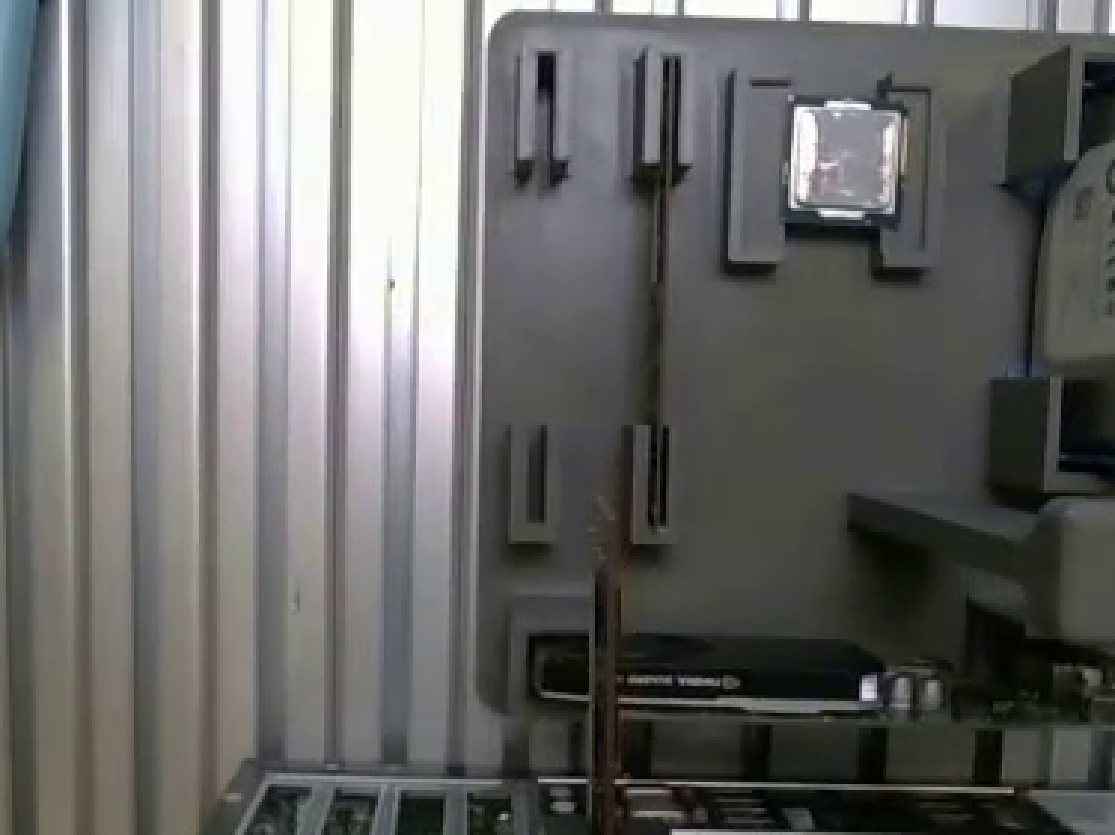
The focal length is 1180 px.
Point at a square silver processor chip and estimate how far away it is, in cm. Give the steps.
Location: (848, 141)
Edges: (840, 221), (847, 102)
Apparent span = sqrt((847 - 840)^2 + (221 - 102)^2) = 119 px
Actual span: about 3.4 cm
Distance from the camera = focal length * actual span / apparent span = 1180 * 3.4 / 119 = 33.7 cm
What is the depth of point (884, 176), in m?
0.348
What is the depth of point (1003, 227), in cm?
36.2
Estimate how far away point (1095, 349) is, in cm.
32.7
